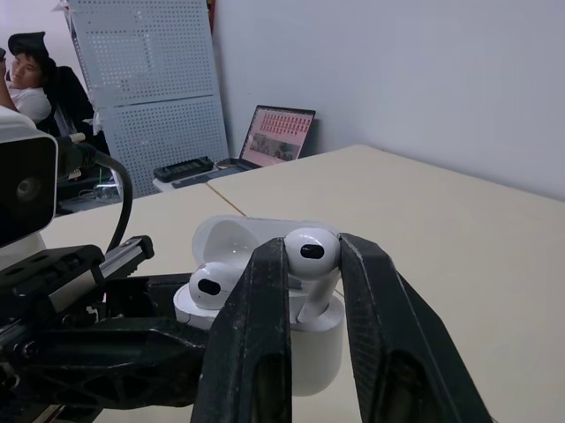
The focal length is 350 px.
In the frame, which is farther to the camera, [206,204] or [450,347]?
[206,204]

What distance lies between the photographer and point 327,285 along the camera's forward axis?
98 mm

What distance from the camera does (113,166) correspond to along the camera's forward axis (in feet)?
0.574

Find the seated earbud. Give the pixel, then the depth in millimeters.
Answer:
(212, 283), 105 millimeters

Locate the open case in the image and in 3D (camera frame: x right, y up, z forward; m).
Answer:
(319, 345), at (0.010, -0.039, 0.101)

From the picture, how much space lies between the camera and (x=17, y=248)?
0.129 metres

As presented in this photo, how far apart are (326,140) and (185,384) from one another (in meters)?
0.925

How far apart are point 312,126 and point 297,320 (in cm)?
95.3

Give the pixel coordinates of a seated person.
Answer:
(27, 76)

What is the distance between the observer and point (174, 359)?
8.8 centimetres

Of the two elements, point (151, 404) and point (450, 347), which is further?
point (151, 404)

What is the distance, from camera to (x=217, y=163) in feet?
3.833

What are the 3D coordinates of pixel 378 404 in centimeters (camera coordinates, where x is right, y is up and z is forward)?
(1.7, -3.6, 6.4)

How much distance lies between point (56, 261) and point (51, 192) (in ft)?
0.091

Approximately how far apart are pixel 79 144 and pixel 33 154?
0.029 metres

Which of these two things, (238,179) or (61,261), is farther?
(238,179)

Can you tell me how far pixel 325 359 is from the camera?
10.5cm

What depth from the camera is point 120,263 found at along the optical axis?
0.159m

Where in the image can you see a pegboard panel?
(146, 79)

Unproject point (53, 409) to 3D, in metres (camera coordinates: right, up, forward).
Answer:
(-0.074, -0.064, 0.110)

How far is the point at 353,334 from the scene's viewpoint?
0.075 metres
